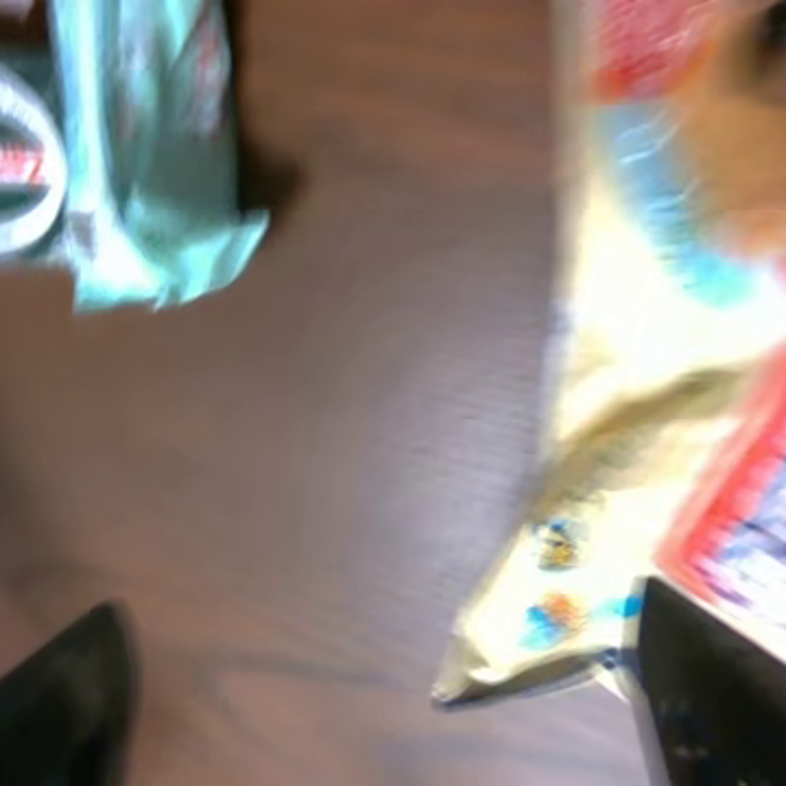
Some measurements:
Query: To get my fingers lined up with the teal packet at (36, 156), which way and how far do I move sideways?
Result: 0.101 metres left.
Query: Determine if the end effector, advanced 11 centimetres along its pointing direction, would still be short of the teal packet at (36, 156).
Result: Yes.
